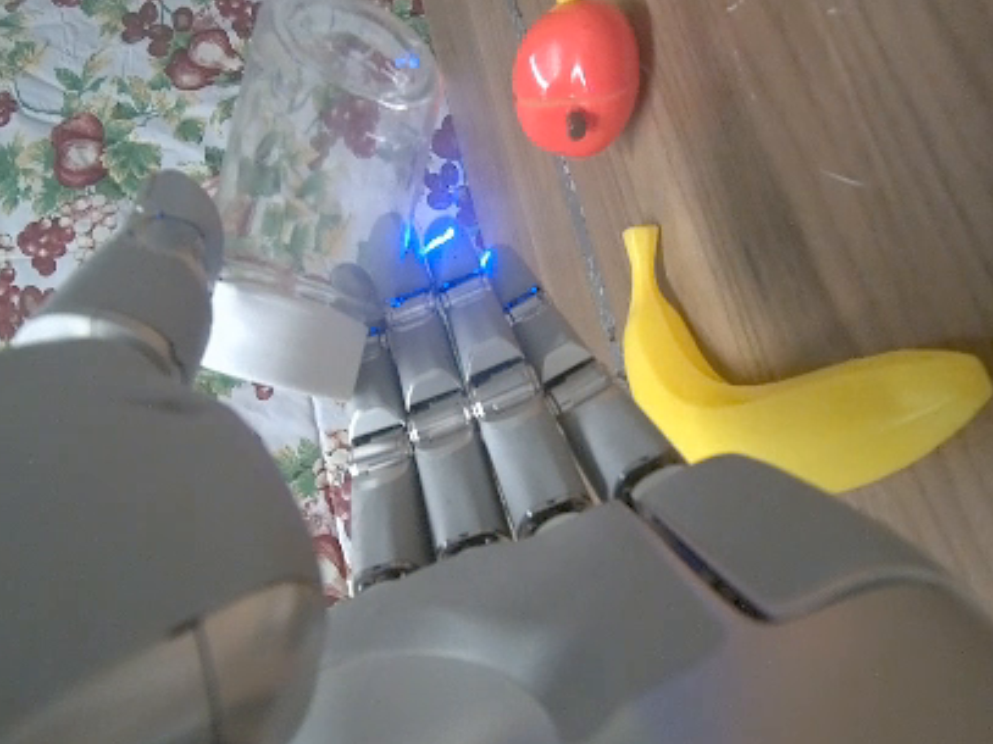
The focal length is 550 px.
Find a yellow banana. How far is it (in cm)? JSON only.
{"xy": [799, 401], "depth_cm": 15.4}
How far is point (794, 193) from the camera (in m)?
0.176
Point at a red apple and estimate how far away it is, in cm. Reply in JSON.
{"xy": [577, 84], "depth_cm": 23.2}
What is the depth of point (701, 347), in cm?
24.4
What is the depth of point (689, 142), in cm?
22.2
